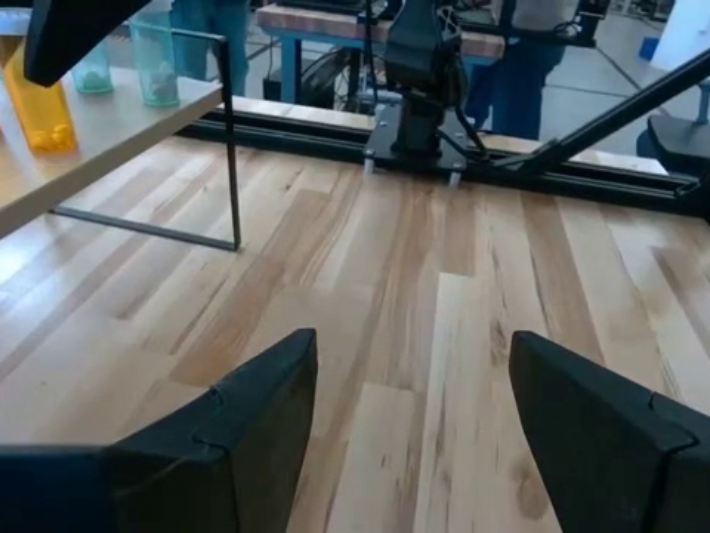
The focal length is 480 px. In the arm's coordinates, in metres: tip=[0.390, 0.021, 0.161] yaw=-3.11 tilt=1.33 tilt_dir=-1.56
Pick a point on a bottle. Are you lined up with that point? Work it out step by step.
Bottle: pixel (42, 110)
Spot straight below the gripper: below the image
Error right in the image ≈ -0.177 m
Error up in the image ≈ 0.157 m
Image right, in the arm's axes = (cos(yaw), sin(yaw)) = (cos(-3.11), sin(-3.11)) = (-1.000, -0.032)
Image up, in the arm's axes = (-sin(yaw), cos(yaw)) = (0.032, -1.000)
Move = error right × image right + error up × image up = -0.177 × (-1.000, -0.032) + 0.157 × (0.032, -1.000) = (0.182, -0.151) m
Target = tip + move = (0.390, 0.021) + (0.182, -0.151) = (0.572, -0.130) m
Length of the move = √(0.182² + (-0.151)²) = 0.236 m
Lined up (within 0.02 m)? 0.236 ≥ 0.02, so no
